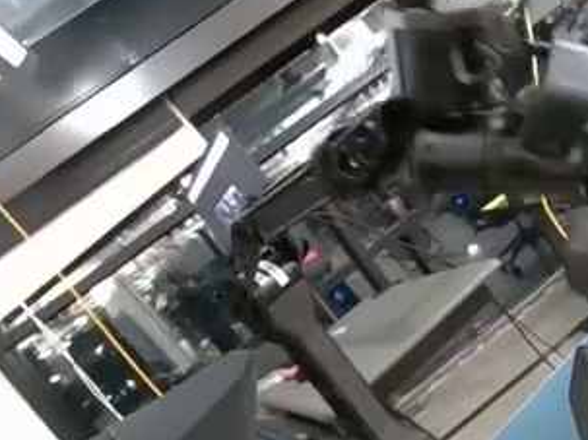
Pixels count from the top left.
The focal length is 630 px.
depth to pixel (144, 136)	147 in.
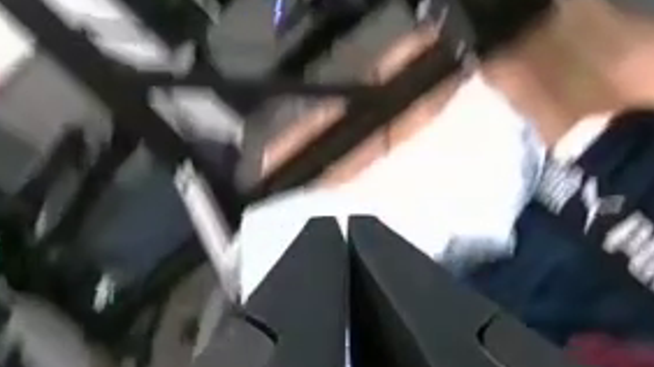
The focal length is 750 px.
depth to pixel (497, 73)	29 in.
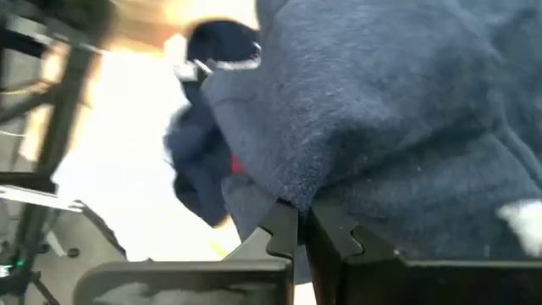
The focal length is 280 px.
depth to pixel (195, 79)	17 in.
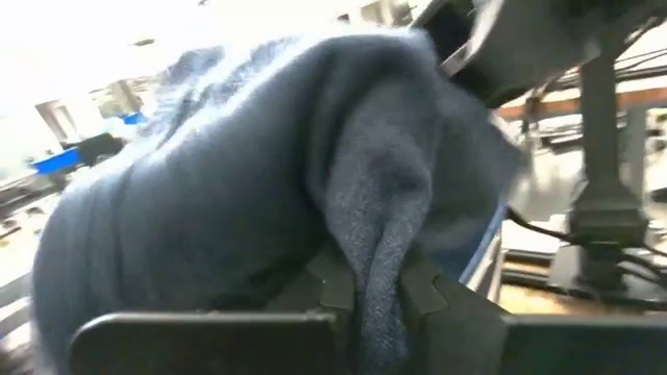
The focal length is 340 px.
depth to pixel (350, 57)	4 in.
